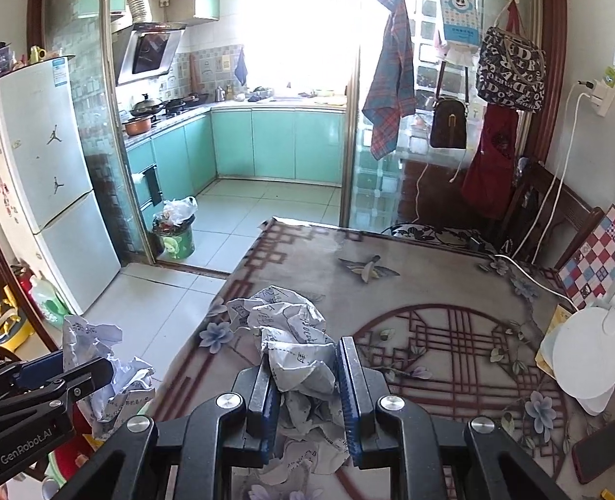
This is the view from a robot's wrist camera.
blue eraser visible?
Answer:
No
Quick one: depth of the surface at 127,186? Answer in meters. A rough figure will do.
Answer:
1.5
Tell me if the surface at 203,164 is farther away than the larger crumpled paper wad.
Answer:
Yes
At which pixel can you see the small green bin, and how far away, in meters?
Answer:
173,235, 1.7 meters
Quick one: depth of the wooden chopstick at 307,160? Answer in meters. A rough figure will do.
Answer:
Not in this picture
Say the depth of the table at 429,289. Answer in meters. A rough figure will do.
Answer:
0.6
